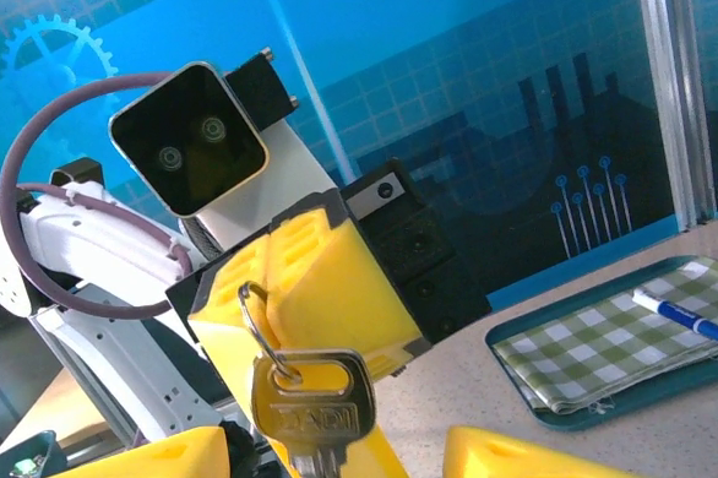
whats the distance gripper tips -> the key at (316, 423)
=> 1.0cm.
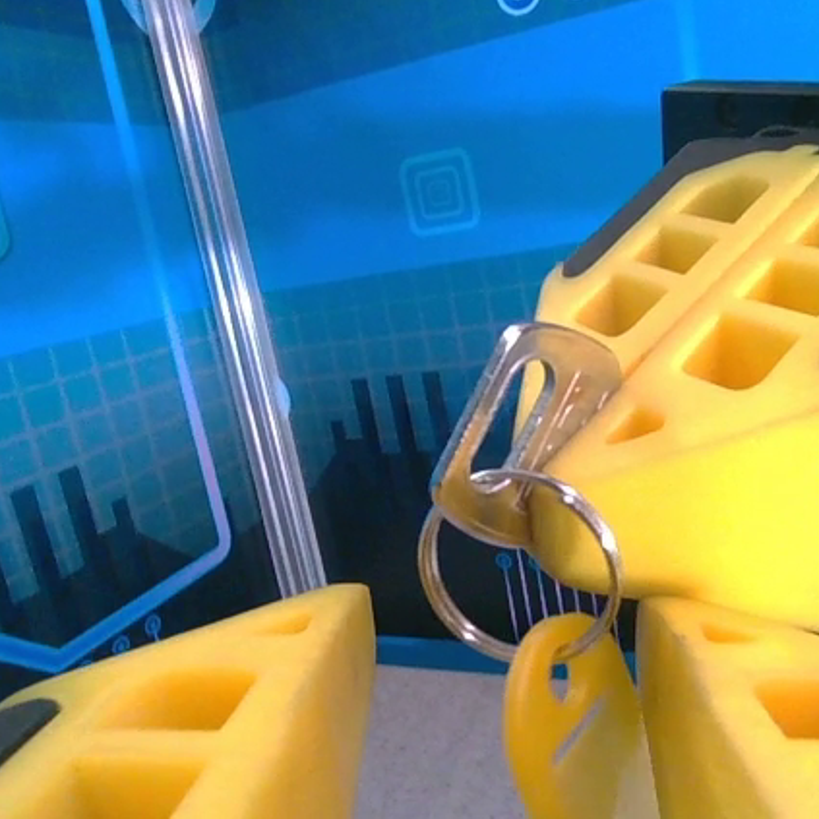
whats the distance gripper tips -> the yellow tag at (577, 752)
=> 1.6cm.
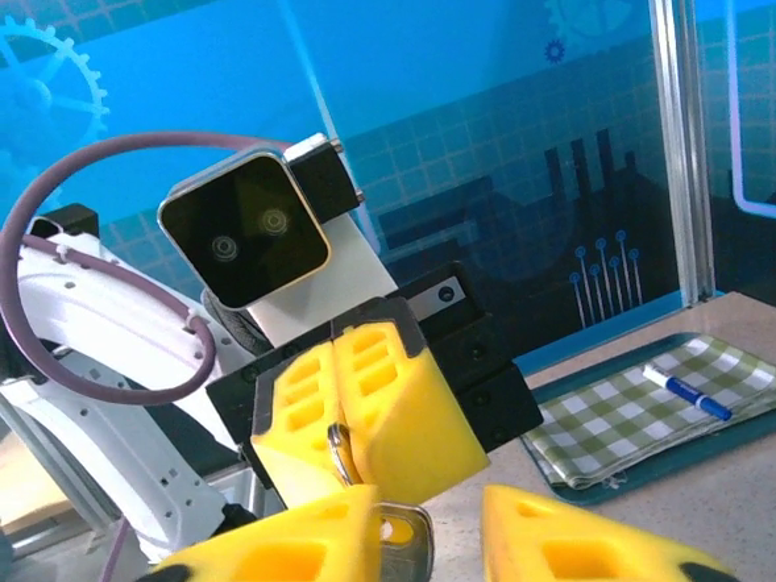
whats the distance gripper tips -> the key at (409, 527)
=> 1.2cm.
